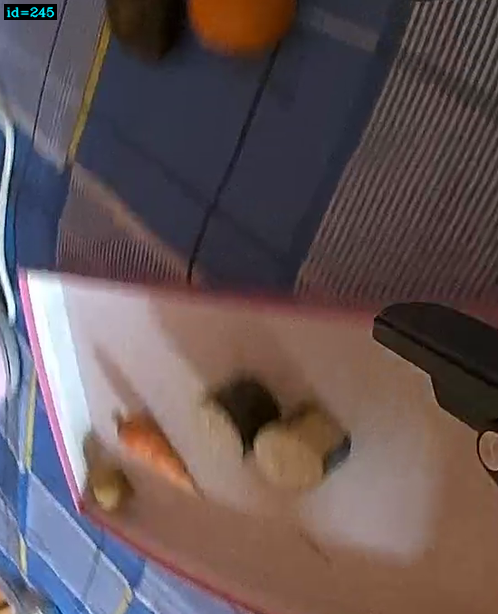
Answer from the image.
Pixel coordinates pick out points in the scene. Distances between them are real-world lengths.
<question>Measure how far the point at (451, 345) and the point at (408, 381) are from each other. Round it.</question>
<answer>0.12m</answer>
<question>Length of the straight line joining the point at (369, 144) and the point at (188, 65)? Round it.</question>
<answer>0.10m</answer>
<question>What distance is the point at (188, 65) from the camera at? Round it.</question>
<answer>0.23m</answer>
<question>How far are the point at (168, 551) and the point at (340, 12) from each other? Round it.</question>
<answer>0.32m</answer>
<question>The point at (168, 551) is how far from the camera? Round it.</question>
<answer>0.33m</answer>
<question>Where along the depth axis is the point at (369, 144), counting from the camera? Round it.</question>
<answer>0.19m</answer>
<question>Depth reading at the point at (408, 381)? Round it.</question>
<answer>0.20m</answer>
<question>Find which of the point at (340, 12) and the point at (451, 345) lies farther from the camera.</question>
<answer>The point at (340, 12)</answer>
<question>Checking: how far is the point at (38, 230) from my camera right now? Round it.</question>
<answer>0.35m</answer>
